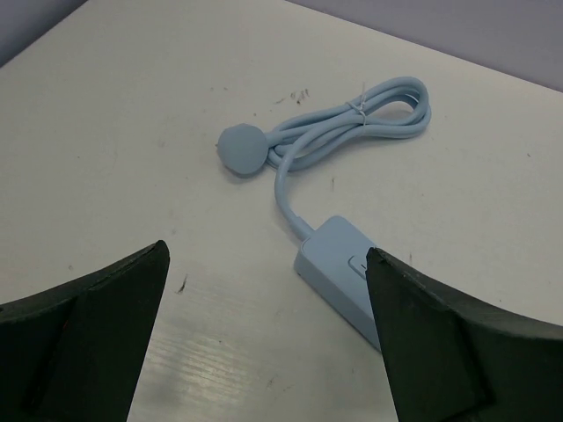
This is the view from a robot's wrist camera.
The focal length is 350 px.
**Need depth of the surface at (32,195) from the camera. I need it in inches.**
About 9.3 in.

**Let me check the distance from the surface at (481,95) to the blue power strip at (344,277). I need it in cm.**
About 32.7 cm.

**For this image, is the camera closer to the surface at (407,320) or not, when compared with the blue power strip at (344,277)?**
Yes.

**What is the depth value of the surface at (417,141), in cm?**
About 33.7 cm.

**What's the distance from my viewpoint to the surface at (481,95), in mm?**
About 403 mm.

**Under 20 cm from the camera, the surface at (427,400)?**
Yes.

